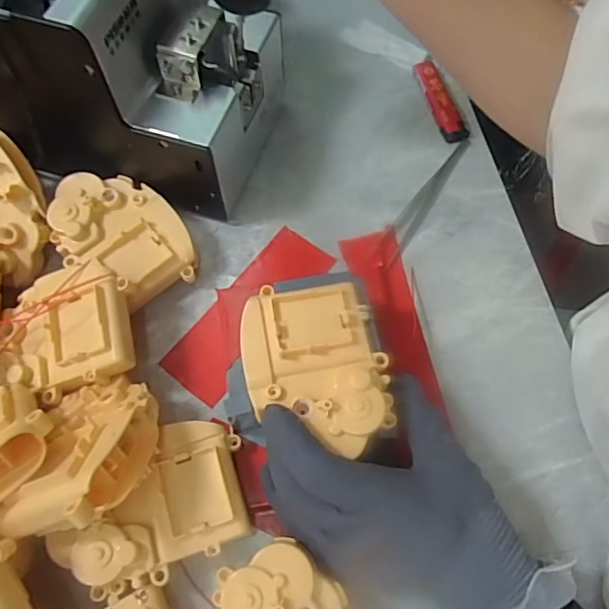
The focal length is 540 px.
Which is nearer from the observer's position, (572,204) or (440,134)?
(572,204)

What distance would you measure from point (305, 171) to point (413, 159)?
0.276ft

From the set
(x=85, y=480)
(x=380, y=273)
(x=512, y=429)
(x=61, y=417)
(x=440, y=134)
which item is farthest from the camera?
(x=440, y=134)

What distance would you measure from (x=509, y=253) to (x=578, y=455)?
5.55 inches

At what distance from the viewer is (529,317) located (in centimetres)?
35.6

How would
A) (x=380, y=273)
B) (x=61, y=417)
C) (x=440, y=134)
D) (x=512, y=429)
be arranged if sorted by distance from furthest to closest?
(x=440, y=134) → (x=380, y=273) → (x=512, y=429) → (x=61, y=417)

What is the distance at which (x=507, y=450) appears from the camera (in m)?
0.321

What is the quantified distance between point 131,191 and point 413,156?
21.1 centimetres

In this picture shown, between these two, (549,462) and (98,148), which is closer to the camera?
(549,462)

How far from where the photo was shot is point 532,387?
0.335 metres

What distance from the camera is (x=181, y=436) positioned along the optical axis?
0.296 metres

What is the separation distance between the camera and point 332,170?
409 mm

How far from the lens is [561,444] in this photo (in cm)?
32.3

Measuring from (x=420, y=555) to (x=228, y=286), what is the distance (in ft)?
0.668

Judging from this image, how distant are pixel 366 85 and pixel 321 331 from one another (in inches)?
10.03

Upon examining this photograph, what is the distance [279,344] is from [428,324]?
0.114 m

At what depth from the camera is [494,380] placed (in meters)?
0.337

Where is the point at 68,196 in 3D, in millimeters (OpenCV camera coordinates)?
(-155, -71, 354)

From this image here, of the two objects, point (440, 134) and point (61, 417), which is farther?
point (440, 134)

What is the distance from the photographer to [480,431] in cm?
32.6

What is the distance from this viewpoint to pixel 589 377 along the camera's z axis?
0.302 m

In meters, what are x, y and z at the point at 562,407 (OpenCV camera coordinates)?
(0.158, 0.063, 0.330)

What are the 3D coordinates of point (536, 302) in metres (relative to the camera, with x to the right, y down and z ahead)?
(0.155, -0.001, 0.360)
